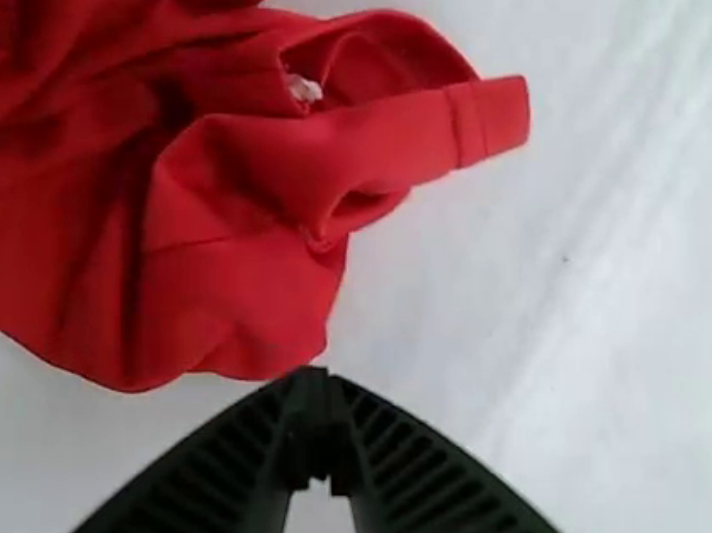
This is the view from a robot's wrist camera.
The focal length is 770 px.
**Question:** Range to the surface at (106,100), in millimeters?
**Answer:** about 197 millimeters

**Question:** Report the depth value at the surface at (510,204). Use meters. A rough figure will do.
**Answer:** about 0.21 meters

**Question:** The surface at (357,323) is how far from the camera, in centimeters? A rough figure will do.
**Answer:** about 21 centimeters

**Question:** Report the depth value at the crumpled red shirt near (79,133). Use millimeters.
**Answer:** about 198 millimeters

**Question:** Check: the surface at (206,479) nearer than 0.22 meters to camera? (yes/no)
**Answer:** yes

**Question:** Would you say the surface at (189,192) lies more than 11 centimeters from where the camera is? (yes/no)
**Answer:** yes

